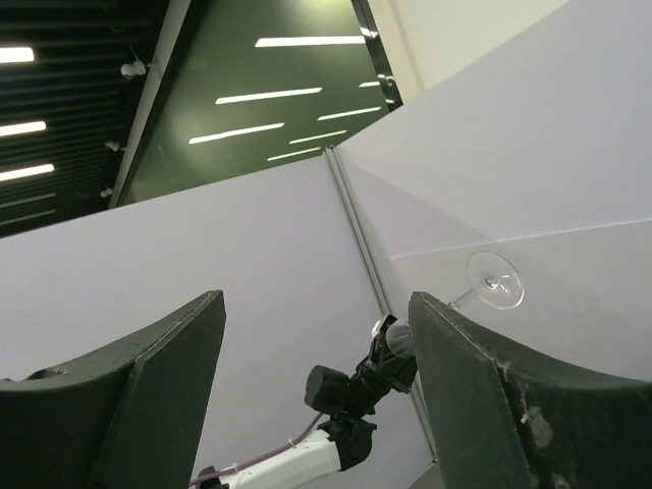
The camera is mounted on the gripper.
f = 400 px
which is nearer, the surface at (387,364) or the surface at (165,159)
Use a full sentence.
Of the two, the surface at (387,364) and the surface at (165,159), the one nearest the camera is the surface at (387,364).
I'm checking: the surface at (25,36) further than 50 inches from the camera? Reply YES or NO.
YES
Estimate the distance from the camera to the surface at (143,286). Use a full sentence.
The surface at (143,286) lies at roughly 33.7 inches from the camera.
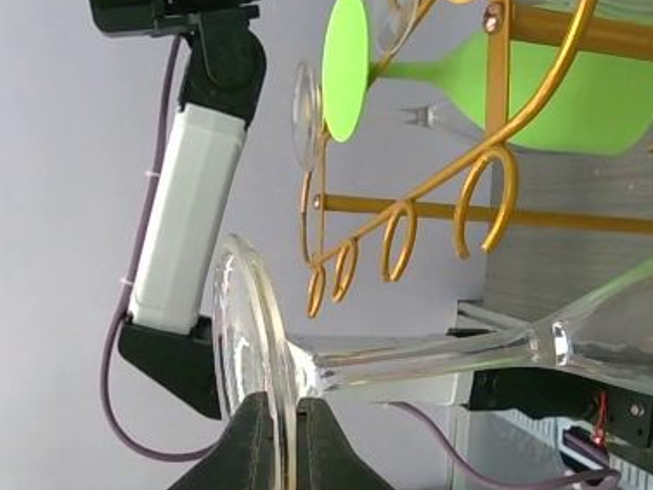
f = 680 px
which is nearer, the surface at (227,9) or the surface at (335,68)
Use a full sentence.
Of the two, the surface at (227,9) and the surface at (335,68), the one nearest the camera is the surface at (335,68).
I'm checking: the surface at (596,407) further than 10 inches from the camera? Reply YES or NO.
YES
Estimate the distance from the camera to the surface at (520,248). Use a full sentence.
The surface at (520,248) lies at roughly 33.3 inches from the camera.
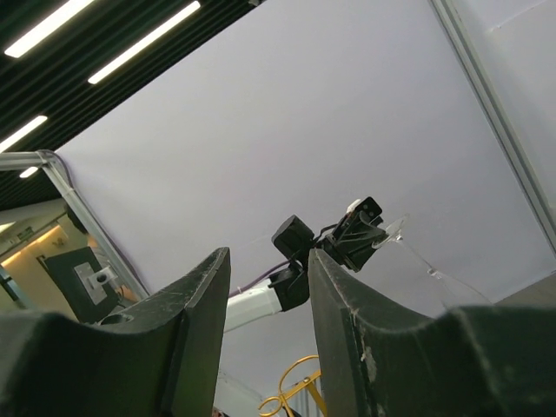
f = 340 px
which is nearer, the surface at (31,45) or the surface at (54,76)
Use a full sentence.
Of the two, the surface at (31,45) and the surface at (54,76), the one nearest the camera is the surface at (31,45).
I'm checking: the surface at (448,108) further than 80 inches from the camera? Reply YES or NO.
NO
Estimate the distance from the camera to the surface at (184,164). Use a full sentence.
The surface at (184,164) lies at roughly 35.0 inches from the camera.
